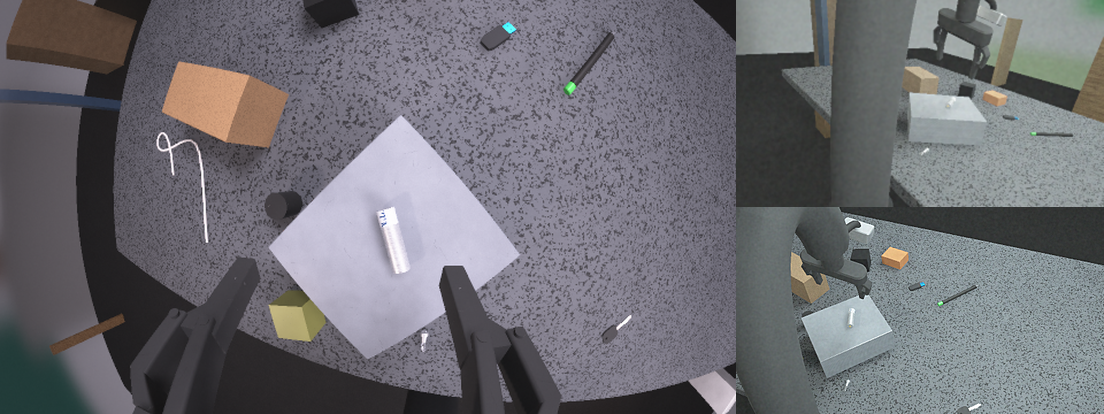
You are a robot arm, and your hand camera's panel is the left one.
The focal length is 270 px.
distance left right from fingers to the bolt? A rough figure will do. right 7 cm
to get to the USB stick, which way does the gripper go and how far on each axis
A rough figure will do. right 14 cm, up 14 cm and forward 18 cm
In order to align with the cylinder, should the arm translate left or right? left
